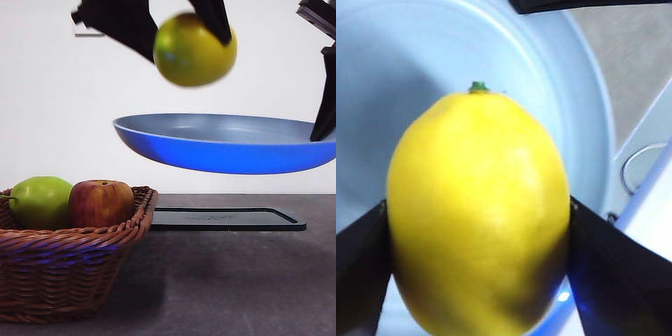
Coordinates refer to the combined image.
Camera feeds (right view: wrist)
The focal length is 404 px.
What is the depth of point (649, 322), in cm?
7.7
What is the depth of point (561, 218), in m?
0.109
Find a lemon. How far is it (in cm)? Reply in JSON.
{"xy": [478, 212], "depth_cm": 9.9}
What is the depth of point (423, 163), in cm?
10.5
